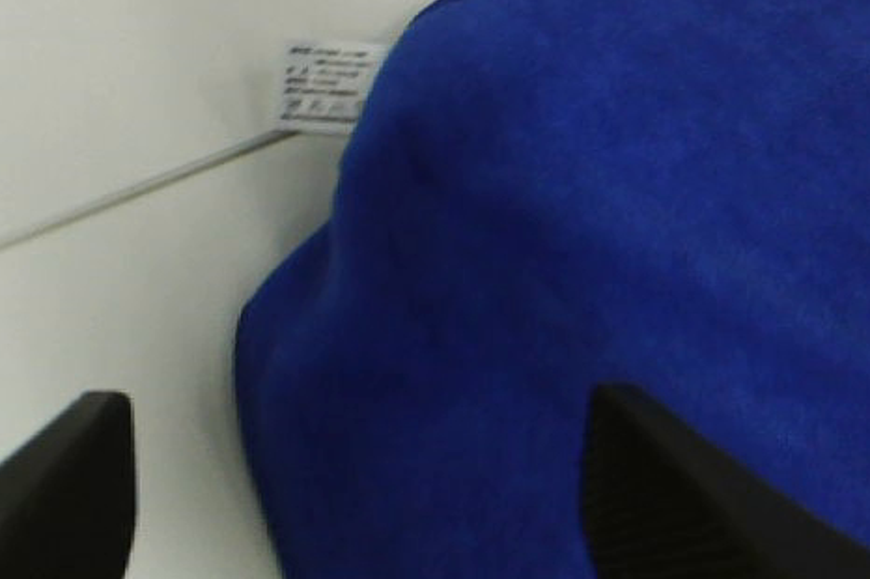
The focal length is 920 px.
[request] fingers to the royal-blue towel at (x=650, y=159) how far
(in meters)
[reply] Estimated at 0.161 meters.
